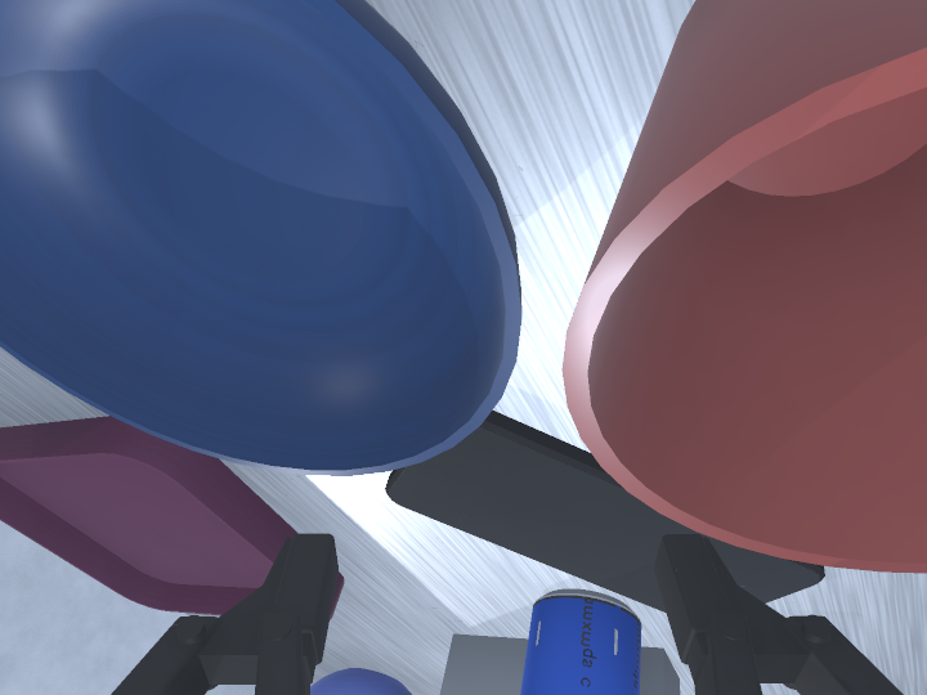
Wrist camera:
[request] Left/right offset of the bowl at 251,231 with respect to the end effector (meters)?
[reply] Left: 0.064 metres.
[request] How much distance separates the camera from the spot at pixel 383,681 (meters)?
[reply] 0.473 metres.
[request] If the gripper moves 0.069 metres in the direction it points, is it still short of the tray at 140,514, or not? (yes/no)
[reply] Yes.
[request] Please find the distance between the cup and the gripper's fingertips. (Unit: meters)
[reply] 0.075 metres.
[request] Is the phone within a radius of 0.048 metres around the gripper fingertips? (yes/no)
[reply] No.
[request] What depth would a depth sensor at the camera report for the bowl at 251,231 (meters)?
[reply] 0.175 metres.
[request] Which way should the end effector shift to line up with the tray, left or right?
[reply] Left.
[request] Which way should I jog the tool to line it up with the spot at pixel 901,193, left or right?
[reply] Right.
